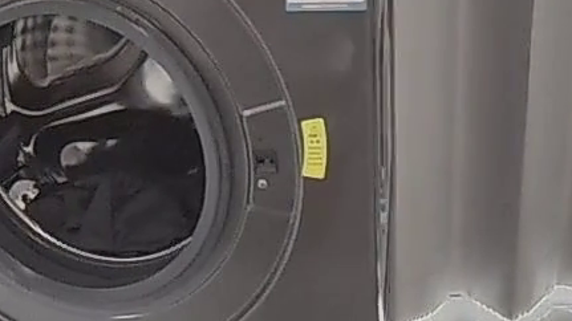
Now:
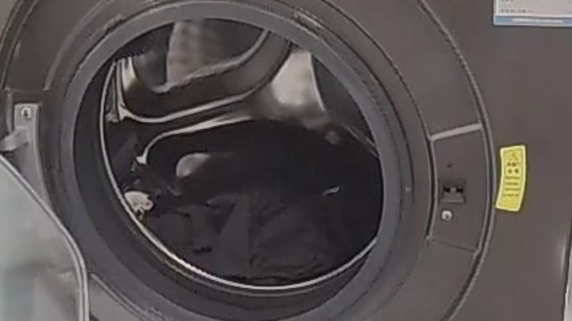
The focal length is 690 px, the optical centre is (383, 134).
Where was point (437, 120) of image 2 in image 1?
[246, 98]
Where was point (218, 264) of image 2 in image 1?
[83, 239]
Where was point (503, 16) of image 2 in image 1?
[294, 3]
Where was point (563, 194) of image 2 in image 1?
[371, 163]
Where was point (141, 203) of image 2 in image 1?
[27, 189]
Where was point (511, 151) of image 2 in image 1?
[311, 124]
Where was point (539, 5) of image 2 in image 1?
out of view
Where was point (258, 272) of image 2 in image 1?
[119, 246]
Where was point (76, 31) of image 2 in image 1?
out of view
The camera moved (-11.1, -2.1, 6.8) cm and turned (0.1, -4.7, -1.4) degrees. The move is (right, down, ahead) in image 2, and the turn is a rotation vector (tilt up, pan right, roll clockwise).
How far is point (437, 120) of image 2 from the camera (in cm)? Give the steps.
Match in image 1: (246, 98)
Lens distortion: small
With the camera's turn undone = (246, 98) rotated by (-0.1, 4.7, 1.4) degrees = (305, 97)
Parallax in x = 305 - 437 = -132 px
Pixels from centre = 305 - 383 = -78 px
Depth = (focal length * move right - pixels from centre * move ahead) / parallax = (690 * (-11.1) - (-78) * 6.8) / (-132) = (-7659 - (-530.4)) / (-132) = -7128.6 / (-132) = 54.0 cm
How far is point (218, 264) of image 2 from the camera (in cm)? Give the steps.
Match in image 1: (83, 239)
Lens distortion: too large to triangulate
Estimated depth ~ 70.6 cm
